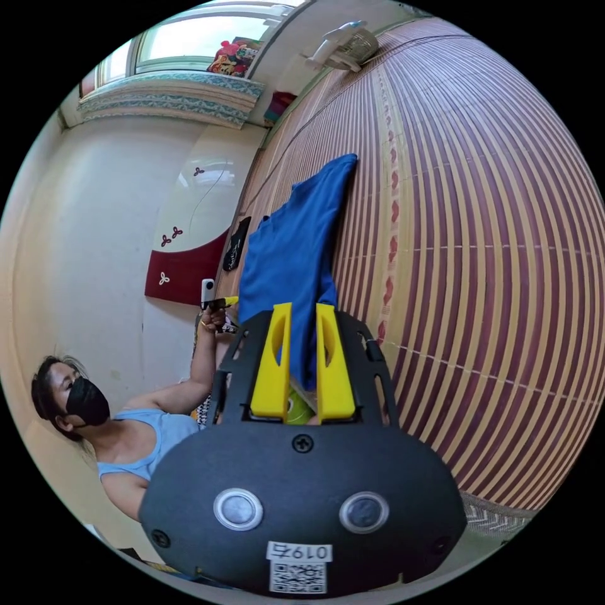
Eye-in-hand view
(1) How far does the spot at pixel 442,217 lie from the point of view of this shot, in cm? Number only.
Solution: 12.8
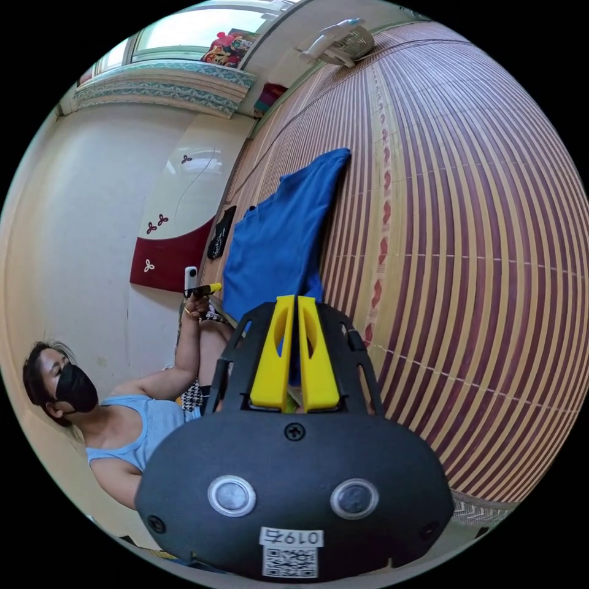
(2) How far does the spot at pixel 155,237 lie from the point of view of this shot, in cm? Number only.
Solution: 132.2
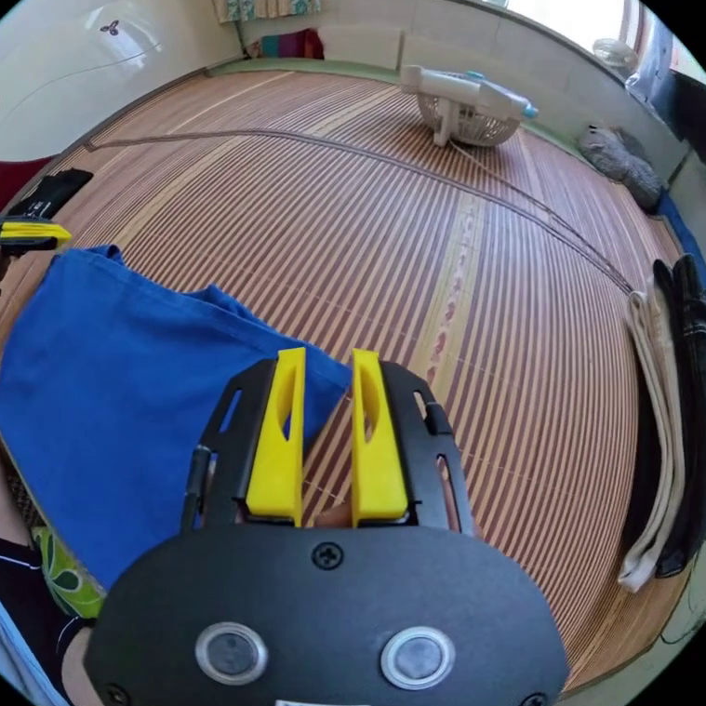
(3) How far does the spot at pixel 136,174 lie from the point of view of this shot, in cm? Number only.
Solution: 44.4
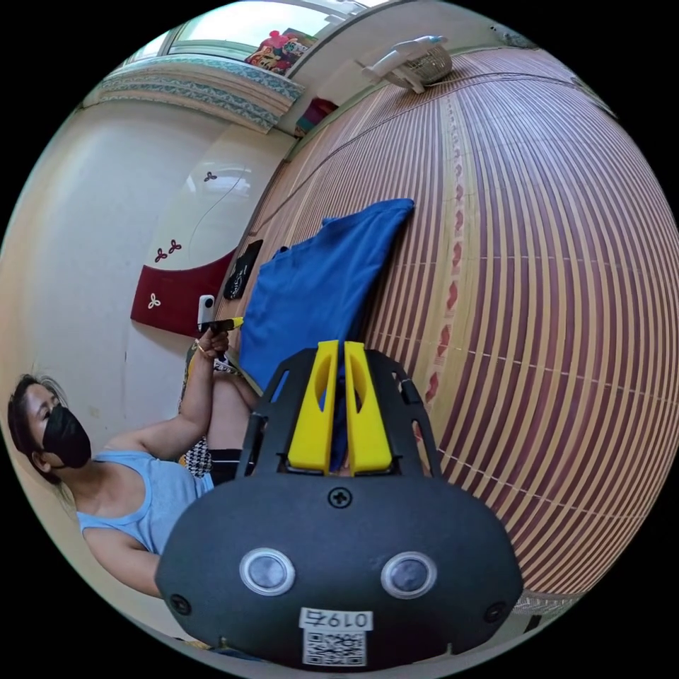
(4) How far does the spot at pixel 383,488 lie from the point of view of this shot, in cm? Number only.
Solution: 4.6
